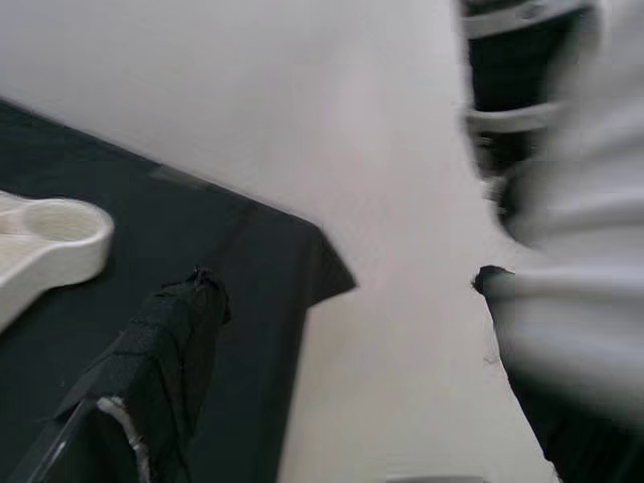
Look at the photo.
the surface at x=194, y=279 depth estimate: 9.6 cm.
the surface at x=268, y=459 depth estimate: 22.4 cm.
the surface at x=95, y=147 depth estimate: 46.2 cm.
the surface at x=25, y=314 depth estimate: 25.1 cm.
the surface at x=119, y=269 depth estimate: 31.0 cm.
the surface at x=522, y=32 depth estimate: 20.1 cm.
